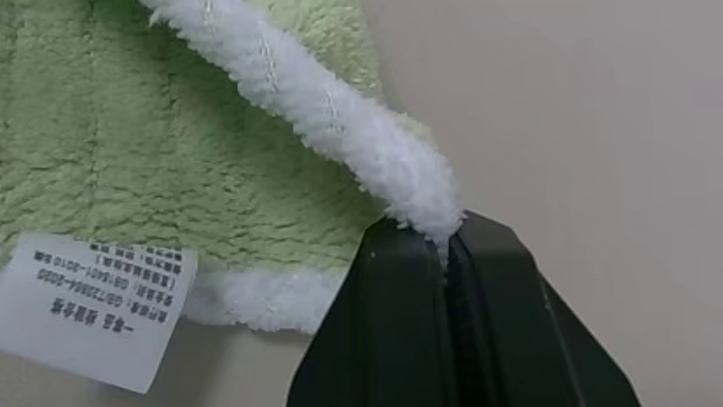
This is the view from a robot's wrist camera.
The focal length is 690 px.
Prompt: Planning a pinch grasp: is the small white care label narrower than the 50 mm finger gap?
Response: Yes.

